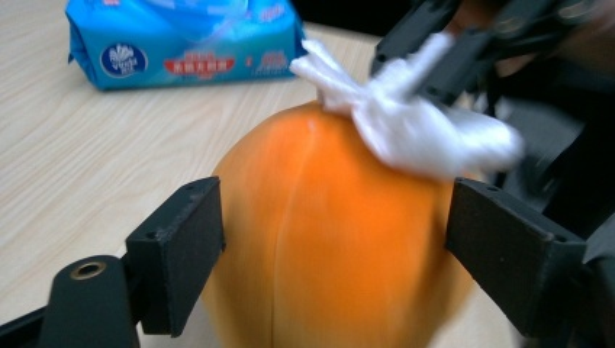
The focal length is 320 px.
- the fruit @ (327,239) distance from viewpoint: 8 centimetres.
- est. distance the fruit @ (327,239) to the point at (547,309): 5 centimetres.
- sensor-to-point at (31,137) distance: 24 centimetres.
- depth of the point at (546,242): 6 centimetres.
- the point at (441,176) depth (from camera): 9 centimetres.
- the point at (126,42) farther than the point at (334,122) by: 16 centimetres.
